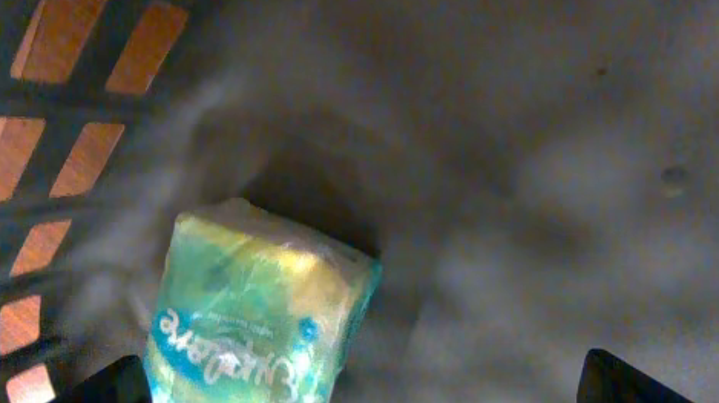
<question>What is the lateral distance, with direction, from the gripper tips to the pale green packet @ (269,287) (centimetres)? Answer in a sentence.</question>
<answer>In the left-right direction, the pale green packet @ (269,287) is displaced from the claw by 2.4 centimetres left.</answer>
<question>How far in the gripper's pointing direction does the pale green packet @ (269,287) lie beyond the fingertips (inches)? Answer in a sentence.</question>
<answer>Along the gripper's pointing direction, the pale green packet @ (269,287) lies ahead of the fingertips by 1.4 inches.</answer>
